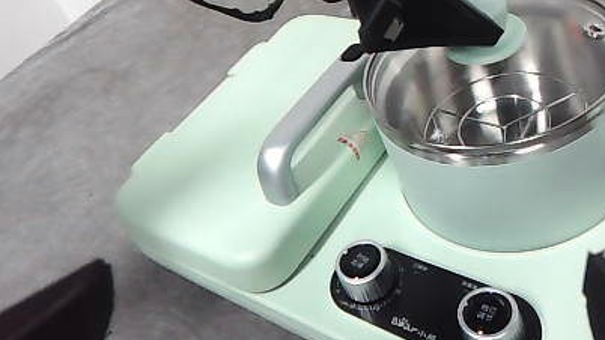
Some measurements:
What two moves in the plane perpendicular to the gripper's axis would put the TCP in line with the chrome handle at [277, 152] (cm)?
It's 4.6 cm left and 10.8 cm down.
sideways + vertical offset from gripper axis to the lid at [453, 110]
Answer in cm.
You'd move 6.7 cm right and 7.9 cm down.
